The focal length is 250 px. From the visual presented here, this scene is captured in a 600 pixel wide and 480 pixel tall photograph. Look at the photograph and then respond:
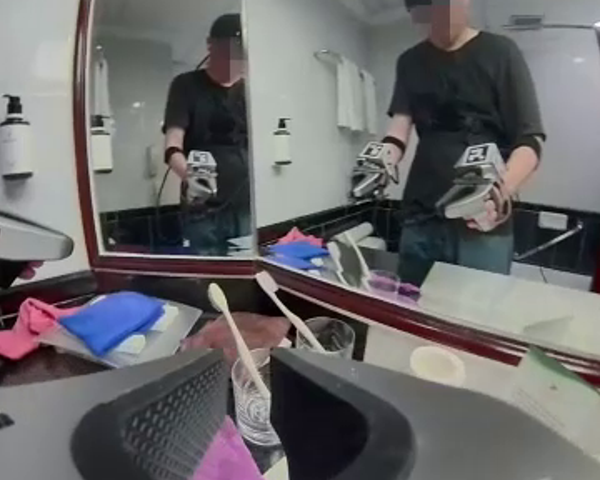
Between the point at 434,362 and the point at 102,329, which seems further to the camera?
the point at 102,329

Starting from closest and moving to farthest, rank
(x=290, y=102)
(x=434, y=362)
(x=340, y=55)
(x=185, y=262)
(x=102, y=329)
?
1. (x=434, y=362)
2. (x=102, y=329)
3. (x=185, y=262)
4. (x=290, y=102)
5. (x=340, y=55)

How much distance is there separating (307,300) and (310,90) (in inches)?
37.77

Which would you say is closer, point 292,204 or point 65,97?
point 65,97

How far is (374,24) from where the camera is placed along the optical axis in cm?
139.7

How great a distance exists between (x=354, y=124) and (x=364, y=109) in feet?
0.564

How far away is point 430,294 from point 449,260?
0.887ft

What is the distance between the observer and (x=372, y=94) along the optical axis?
136.9 centimetres

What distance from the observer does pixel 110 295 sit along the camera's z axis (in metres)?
0.410

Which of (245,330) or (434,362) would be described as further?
(245,330)

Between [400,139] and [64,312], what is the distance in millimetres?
996

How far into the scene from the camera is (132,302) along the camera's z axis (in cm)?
39.0

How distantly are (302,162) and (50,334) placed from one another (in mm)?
989

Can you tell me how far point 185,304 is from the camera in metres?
0.496

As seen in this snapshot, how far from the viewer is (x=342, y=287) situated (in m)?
0.370

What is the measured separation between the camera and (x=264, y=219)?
0.899 m

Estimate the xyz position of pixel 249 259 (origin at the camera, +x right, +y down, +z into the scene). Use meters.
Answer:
(-0.097, 0.038, 0.476)

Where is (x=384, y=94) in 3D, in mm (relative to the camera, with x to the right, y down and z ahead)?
(583, -942, 1504)

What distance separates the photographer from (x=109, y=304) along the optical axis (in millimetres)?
371

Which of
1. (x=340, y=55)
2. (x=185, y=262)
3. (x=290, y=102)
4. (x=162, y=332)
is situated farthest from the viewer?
(x=340, y=55)

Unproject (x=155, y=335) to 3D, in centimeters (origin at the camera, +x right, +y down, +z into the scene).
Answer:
(-23.4, 16.5, 36.4)

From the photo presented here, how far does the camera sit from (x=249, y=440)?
0.823 feet

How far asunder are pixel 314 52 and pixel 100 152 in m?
1.003
